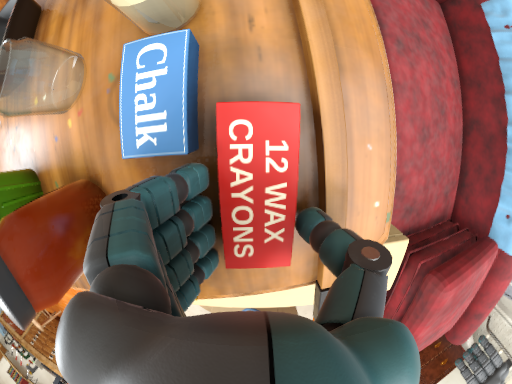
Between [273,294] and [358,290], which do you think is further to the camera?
[273,294]

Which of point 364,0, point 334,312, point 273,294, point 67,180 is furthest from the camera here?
point 273,294

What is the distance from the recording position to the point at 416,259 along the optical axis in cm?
49.5

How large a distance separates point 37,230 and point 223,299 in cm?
42.6

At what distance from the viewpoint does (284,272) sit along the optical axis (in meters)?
0.217

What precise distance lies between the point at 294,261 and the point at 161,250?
6.02 inches

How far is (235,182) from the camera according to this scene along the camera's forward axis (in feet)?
0.473

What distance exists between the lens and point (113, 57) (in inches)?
5.15

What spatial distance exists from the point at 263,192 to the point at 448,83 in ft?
3.331

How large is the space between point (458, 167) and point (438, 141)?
0.254m

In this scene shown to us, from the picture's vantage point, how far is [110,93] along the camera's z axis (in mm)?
143

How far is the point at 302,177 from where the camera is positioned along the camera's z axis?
182 mm

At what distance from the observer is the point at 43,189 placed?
0.541 ft

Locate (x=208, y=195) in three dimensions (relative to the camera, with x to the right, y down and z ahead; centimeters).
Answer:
(-4.5, 0.3, 18.3)

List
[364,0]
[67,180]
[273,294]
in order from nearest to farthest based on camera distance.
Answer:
[364,0] < [67,180] < [273,294]

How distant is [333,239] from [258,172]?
0.072 m

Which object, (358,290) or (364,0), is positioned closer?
(358,290)

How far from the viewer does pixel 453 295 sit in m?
0.322

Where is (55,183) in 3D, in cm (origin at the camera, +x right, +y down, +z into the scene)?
(-26.9, -1.1, 16.5)

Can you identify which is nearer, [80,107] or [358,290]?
[358,290]

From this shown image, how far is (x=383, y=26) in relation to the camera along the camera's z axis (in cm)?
41.2

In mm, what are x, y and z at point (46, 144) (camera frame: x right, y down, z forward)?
(-278, -63, 148)

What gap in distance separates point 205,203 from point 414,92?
793 mm
